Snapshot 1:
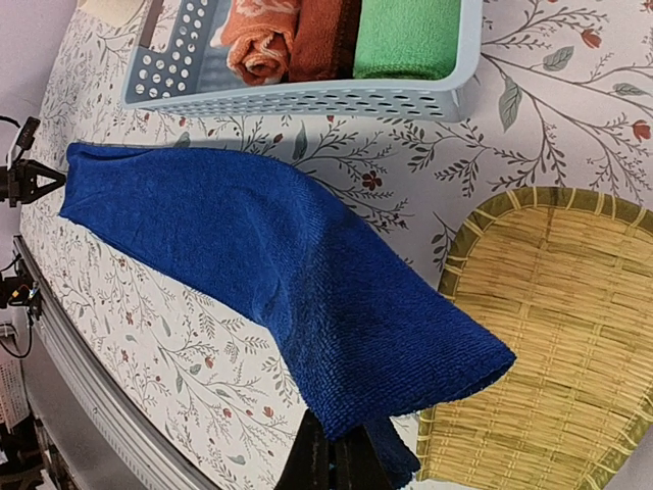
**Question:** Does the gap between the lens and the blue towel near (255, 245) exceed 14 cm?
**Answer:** Yes

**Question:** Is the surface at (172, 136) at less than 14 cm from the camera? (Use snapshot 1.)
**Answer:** No

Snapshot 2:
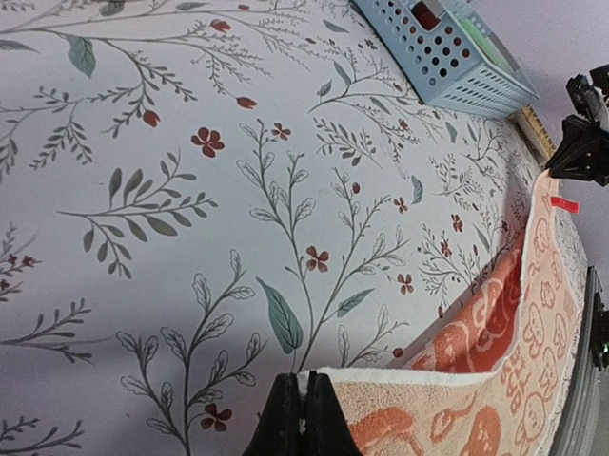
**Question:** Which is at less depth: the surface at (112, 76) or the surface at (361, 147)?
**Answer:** The surface at (112, 76)

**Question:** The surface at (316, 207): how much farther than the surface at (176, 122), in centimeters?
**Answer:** 2.4 cm

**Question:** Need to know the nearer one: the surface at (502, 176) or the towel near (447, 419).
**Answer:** The towel near (447, 419)

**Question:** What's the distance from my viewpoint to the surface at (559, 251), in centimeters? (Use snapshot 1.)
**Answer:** 17.9 cm

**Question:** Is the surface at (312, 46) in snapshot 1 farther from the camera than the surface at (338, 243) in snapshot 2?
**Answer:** Yes

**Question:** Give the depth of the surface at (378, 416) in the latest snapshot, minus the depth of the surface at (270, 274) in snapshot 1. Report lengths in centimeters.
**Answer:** -14.1 cm

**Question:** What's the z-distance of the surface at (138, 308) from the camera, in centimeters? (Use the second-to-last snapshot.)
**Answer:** 38.3 cm

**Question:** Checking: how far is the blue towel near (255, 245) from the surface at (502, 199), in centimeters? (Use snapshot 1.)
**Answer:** 19.2 cm

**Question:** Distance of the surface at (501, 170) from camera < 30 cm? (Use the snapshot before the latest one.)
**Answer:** Yes

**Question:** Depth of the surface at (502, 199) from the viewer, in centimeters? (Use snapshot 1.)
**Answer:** 17.4 cm

